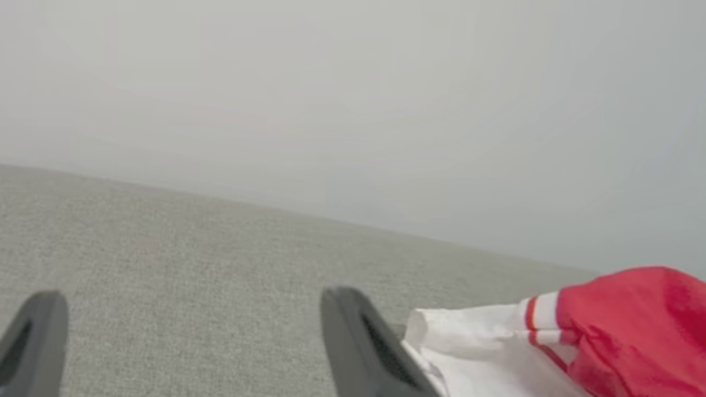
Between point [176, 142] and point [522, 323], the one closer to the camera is point [522, 323].
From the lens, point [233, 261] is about 40 cm away.
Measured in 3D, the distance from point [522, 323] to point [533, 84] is 38 cm.
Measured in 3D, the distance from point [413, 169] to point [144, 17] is 30 cm.
